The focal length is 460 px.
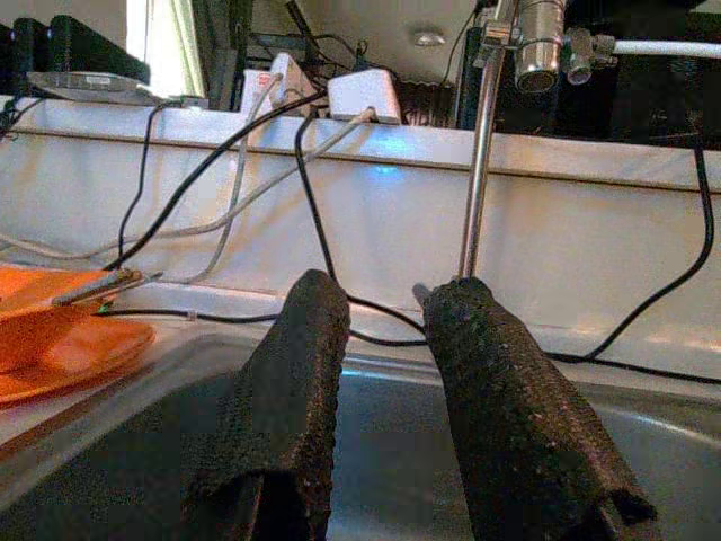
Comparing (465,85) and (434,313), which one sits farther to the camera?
(465,85)

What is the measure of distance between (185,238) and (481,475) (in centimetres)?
51.3

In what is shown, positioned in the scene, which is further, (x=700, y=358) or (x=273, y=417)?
(x=700, y=358)

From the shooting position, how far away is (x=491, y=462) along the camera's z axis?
0.067 meters

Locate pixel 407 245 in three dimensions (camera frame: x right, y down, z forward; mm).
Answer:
(50, -22, 498)

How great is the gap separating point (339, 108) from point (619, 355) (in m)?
0.396

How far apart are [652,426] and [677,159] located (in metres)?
0.252

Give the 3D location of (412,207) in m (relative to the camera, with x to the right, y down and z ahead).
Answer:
(0.056, -0.062, 0.493)

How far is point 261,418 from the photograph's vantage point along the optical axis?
0.200ft

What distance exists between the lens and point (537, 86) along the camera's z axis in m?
0.263

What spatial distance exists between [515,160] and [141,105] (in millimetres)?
413

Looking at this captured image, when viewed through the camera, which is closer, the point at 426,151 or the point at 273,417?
the point at 273,417

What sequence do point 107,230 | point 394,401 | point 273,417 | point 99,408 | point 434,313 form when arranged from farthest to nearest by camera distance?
point 107,230
point 394,401
point 99,408
point 434,313
point 273,417

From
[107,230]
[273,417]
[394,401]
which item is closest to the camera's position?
[273,417]

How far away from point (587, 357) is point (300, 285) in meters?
0.468

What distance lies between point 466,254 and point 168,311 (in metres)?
0.338

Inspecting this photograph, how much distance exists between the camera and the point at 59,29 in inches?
21.59

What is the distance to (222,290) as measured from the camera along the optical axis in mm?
532

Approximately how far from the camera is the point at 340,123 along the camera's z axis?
46.8 cm

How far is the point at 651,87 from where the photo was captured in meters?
0.466

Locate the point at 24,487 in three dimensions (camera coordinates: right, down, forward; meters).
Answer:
(-0.173, 0.114, 0.231)

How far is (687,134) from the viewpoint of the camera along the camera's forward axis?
42.9 cm

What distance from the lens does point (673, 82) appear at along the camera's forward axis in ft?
1.518
